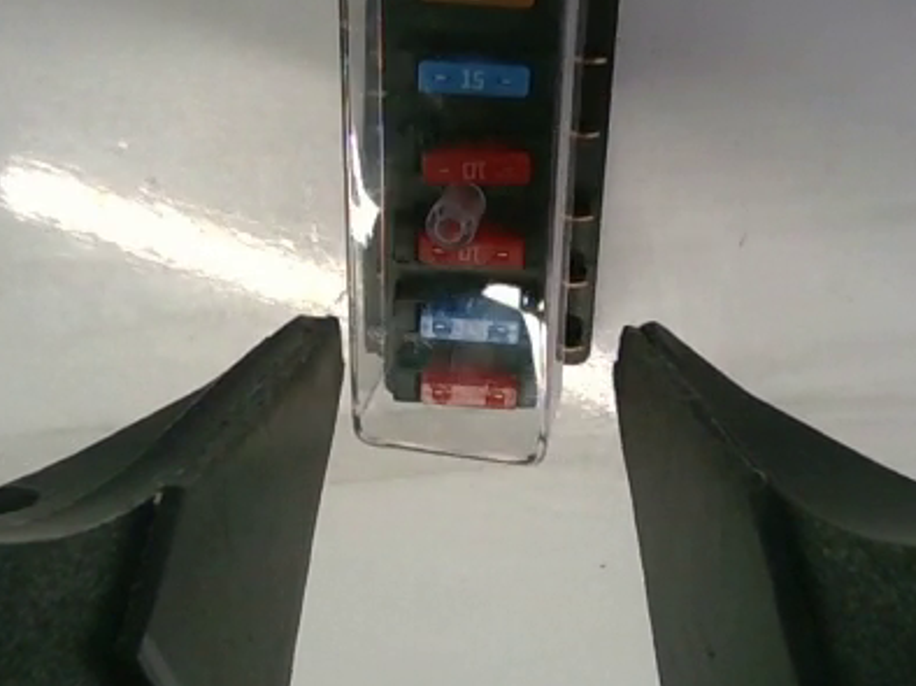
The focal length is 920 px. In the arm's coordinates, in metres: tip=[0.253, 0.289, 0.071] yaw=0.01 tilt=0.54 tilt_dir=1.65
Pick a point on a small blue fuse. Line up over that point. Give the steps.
Small blue fuse: at (438, 77)
Where the gripper would land: (472, 276)
Gap right in the picture ≈ -0.006 m
Gap up in the picture ≈ 0.038 m
Picture right, in the arm's axes = (cos(yaw), sin(yaw)) = (cos(0.01), sin(0.01)) = (1.000, 0.010)
Picture up, in the arm's axes = (-sin(yaw), cos(yaw)) = (-0.010, 1.000)
Move = gap right · picture right + gap up · picture up = -0.006 · (1.000, 0.010) + 0.038 · (-0.010, 1.000) = (-0.006, 0.038) m
New position = tip + move = (0.253, 0.289) + (-0.006, 0.038) = (0.247, 0.327) m
Length of the move = √((-0.006)² + 0.038²) = 0.038 m
Lined up already (within 0.02 m)? 0.038 ≥ 0.02, so no
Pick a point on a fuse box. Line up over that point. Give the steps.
Fuse box: at (480, 3)
Where the gripper would land: (472, 276)
Gap right in the picture ≈ 0.003 m
Gap up in the picture ≈ 0.051 m
Picture right, in the arm's axes = (cos(yaw), sin(yaw)) = (cos(0.01), sin(0.01)) = (1.000, 0.010)
Picture up, in the arm's axes = (-sin(yaw), cos(yaw)) = (-0.010, 1.000)
Move = gap right · picture right + gap up · picture up = 0.003 · (1.000, 0.010) + 0.051 · (-0.010, 1.000) = (0.002, 0.051) m
New position = tip + move = (0.253, 0.289) + (0.002, 0.051) = (0.255, 0.340) m
Length of the move = √(0.002² + 0.051²) = 0.051 m
Lined up already (within 0.02 m)? 0.051 ≥ 0.02, so no
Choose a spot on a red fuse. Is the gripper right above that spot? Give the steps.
Red fuse: at (491, 166)
Where the gripper would land: (472, 276)
Gap right in the picture ≈ 0.004 m
Gap up in the picture ≈ 0.022 m
Picture right, in the arm's axes = (cos(yaw), sin(yaw)) = (cos(0.01), sin(0.01)) = (1.000, 0.010)
Picture up, in the arm's axes = (-sin(yaw), cos(yaw)) = (-0.010, 1.000)
Move = gap right · picture right + gap up · picture up = 0.004 · (1.000, 0.010) + 0.022 · (-0.010, 1.000) = (0.004, 0.022) m
New position = tip + move = (0.253, 0.289) + (0.004, 0.022) = (0.257, 0.311) m
Length of the move = √(0.004² + 0.022²) = 0.022 m
Lined up (within 0.02 m)? 0.022 ≥ 0.02, so no
